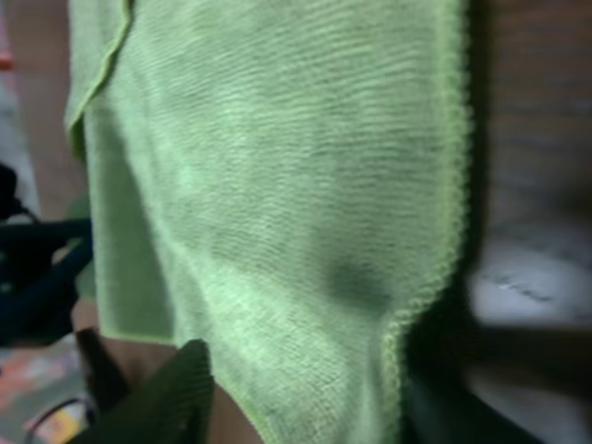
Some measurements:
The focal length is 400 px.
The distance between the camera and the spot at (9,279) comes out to 22.8cm.
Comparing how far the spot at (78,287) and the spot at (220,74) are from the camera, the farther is the spot at (78,287).
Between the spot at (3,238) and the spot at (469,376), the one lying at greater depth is the spot at (3,238).
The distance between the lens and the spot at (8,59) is 87.5cm.
